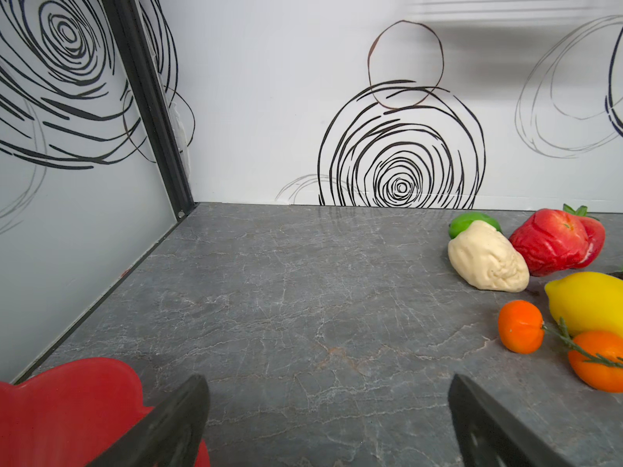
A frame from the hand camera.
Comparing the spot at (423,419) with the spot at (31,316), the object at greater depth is the spot at (31,316).
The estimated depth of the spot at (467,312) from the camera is 271 millimetres.
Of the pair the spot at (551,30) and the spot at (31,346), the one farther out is the spot at (551,30).
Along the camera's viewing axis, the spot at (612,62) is 372 millimetres out.
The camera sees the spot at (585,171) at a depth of 443 millimetres.
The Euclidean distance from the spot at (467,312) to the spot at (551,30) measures 422 millimetres.
